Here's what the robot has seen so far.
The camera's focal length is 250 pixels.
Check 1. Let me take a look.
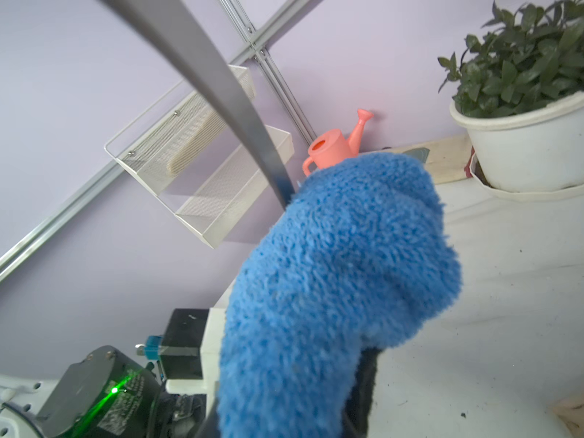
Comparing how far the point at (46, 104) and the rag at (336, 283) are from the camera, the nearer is the rag at (336, 283).
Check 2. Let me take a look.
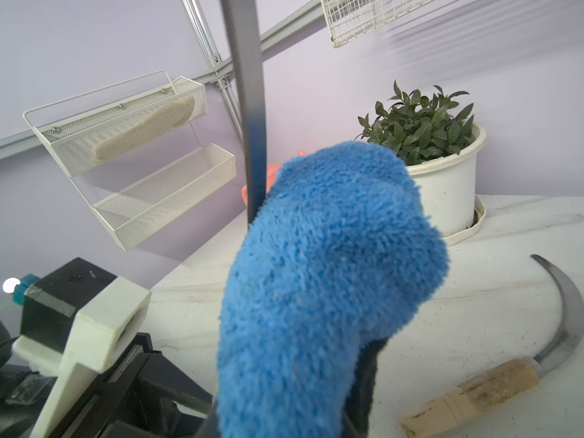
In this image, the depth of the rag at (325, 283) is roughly 0.055 metres.
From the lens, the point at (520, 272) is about 0.336 metres away.
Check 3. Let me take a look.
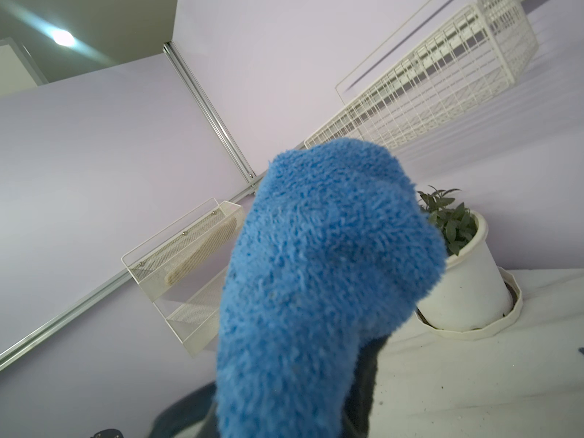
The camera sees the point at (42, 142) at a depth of 0.589 metres.
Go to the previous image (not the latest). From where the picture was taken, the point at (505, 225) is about 0.403 metres away.
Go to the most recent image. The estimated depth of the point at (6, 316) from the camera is 0.507 metres.
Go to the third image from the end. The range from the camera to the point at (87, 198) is 0.490 metres.
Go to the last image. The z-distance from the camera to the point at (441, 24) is 0.371 metres.
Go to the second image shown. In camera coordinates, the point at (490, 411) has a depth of 0.237 metres.
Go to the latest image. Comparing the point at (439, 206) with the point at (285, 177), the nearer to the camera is the point at (285, 177).
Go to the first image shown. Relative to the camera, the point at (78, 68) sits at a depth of 0.468 metres.
